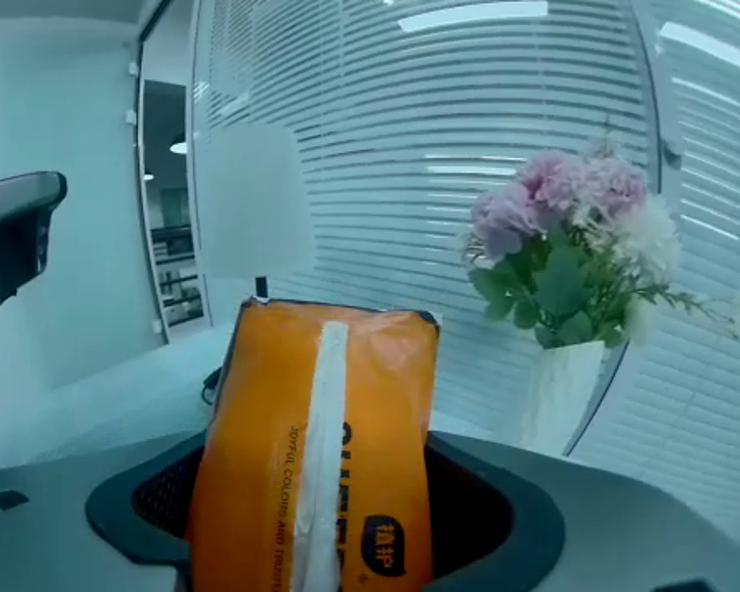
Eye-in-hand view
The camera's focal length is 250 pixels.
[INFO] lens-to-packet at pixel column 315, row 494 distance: 2.5 inches.
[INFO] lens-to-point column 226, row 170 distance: 9.4 inches.
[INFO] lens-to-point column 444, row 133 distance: 14.3 inches.
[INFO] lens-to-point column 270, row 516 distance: 2.3 inches.
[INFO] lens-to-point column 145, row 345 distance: 47.1 inches.
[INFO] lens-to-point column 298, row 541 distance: 2.3 inches.
